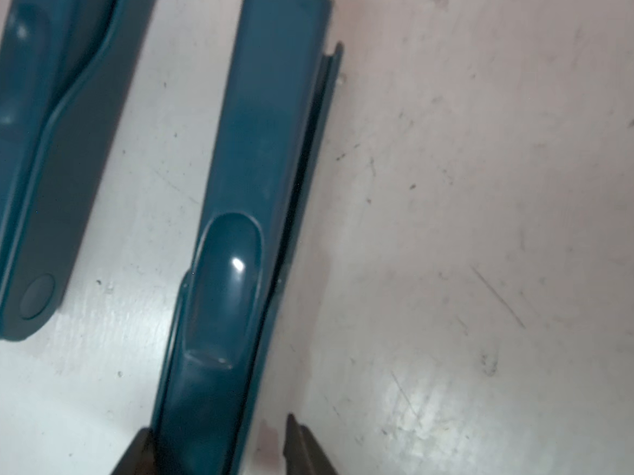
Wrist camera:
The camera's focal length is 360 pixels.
Along the viewing direction, how far away is the surface at <510, 322> in centimeters? Tell me briefly. About 12.4cm.
what depth is the surface at <273, 58> at
I need it in centimeters. Answer in a sentence. It's about 8.7cm away.
Does the surface at <143, 401> lie beyond 30cm of the camera? True or false? False
Tell me how far into the scene the surface at <556, 353> sits, measured from the camera. I need it in centimeters. Answer in a sentence. The depth is 12.4cm.
Quick one: depth of the surface at <416, 79> in centimeters? Tell me briefly. Close to 12.1cm.
Check: the surface at <595, 234> nearer than 20cm to camera? True or false? True
How far into the scene is the surface at <114, 390>, counting from the camera in centimeters? Tell me briefly. 12.4cm.
